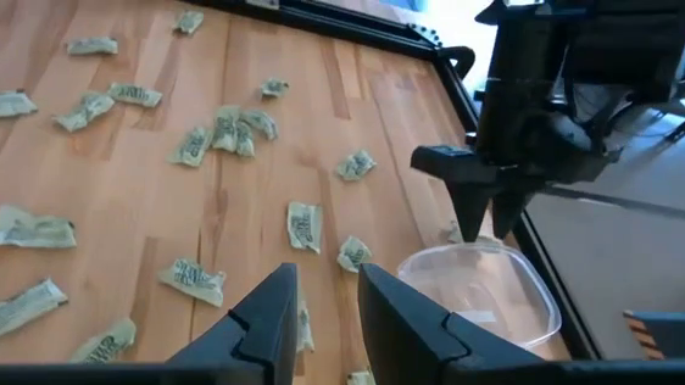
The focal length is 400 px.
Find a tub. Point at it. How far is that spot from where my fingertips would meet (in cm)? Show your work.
Where the fingertips would meet: pixel (337, 286), depth ≈ 10.9 cm
Tub: pixel (478, 293), depth ≈ 39.7 cm
Ahead = object depth − fingertip depth = 39.7 − 10.9 = 28.8 cm
Right of the fingertips ≈ 17.0 cm
Down from the fingertips ≈ 5.7 cm
Distance = √(ahead² + right² + down²) = √(28.8² + 17.0² + 5.7²) = 33.9 cm
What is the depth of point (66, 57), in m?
0.43
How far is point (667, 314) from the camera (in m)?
1.72
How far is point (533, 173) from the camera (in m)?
0.35
